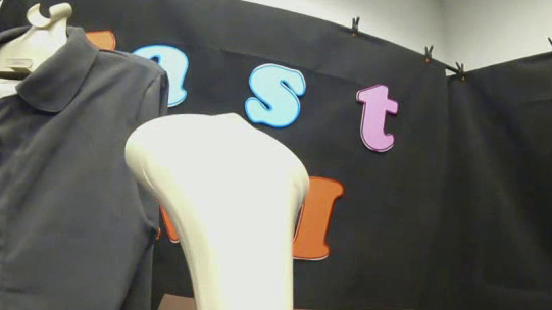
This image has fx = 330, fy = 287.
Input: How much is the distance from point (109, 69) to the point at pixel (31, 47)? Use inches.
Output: ~6.0 inches
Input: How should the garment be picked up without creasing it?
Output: Lift it by its hanger
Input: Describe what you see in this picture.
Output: A smooth cream-white object with a rounded top stands in front of a black cloth with colourful letters, with a dark grey shirt on a hanger at the left.
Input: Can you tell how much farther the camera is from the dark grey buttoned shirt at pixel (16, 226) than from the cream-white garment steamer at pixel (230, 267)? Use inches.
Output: ~7.6 inches
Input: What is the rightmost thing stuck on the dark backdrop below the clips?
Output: It is a pink letter t.
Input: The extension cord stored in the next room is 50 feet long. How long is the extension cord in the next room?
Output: 50 feet
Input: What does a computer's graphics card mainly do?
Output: Produces images for the display
